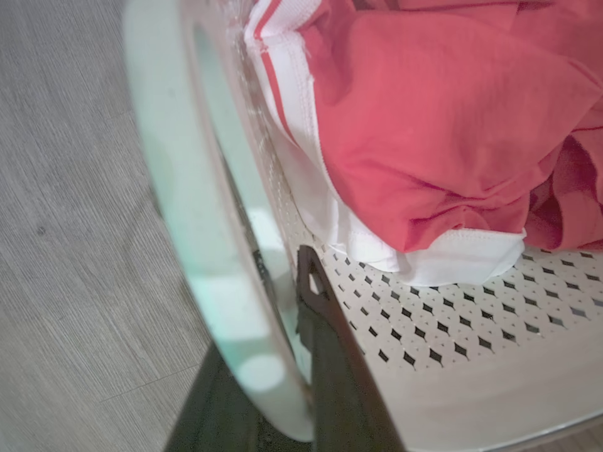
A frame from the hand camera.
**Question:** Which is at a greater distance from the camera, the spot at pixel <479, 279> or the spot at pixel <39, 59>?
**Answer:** spot at pixel <39, 59>

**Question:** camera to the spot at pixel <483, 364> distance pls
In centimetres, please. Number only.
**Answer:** 16.7

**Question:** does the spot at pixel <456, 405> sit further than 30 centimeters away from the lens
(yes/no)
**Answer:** No.

